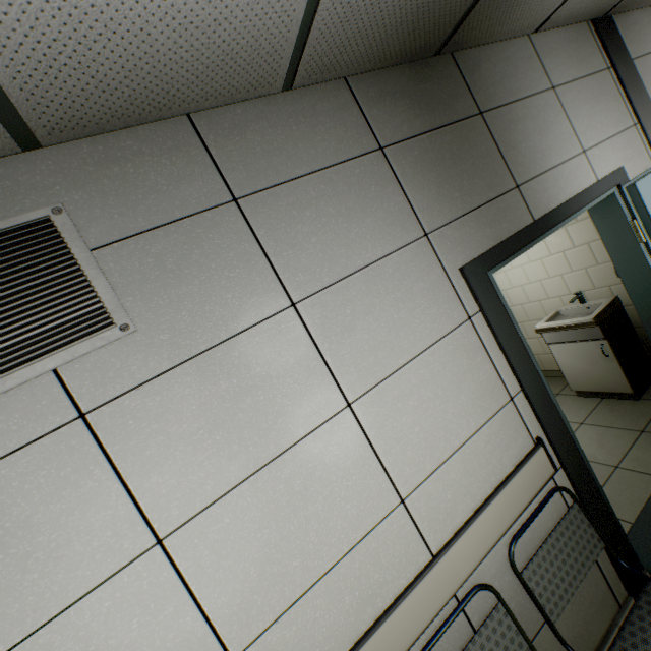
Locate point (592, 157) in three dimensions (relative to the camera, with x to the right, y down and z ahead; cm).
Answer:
(190, -120, 232)

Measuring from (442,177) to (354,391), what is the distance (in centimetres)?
126

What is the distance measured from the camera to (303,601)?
47.9 inches

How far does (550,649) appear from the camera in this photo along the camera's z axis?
1.60 m

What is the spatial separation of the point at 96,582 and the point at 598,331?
4.11 metres

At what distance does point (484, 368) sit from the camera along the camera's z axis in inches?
66.6

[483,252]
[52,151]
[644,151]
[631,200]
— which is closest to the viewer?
[52,151]

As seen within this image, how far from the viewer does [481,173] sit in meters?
1.88

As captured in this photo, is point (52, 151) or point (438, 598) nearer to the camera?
point (52, 151)

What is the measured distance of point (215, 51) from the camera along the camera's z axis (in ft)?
3.59

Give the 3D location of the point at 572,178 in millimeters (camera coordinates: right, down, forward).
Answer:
(1664, -991, 2195)

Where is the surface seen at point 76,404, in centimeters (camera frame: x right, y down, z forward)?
(-80, 25, 105)

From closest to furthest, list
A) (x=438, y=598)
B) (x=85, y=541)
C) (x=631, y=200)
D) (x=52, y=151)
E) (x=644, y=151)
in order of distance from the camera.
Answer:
1. (x=85, y=541)
2. (x=52, y=151)
3. (x=438, y=598)
4. (x=631, y=200)
5. (x=644, y=151)

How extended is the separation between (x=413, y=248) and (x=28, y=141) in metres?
1.53

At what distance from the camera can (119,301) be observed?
112 centimetres

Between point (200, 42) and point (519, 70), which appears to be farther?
point (519, 70)

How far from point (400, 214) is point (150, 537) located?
5.48ft

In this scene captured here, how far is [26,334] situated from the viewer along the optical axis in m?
1.01

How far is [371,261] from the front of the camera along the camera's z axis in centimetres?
153

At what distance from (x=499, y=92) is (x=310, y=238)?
1.70m

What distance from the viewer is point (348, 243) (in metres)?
1.50

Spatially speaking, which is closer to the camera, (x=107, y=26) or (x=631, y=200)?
(x=107, y=26)

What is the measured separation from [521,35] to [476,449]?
2.65 meters
